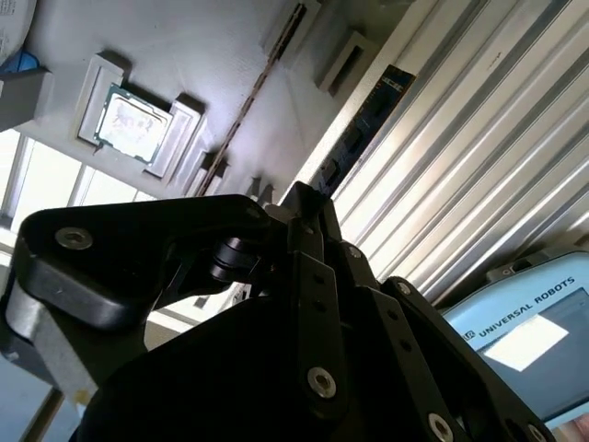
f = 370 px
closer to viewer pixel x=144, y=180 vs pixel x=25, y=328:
pixel x=25, y=328
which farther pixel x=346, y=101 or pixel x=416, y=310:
pixel x=346, y=101
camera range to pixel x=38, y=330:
7.0cm
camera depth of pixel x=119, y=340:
6.8cm
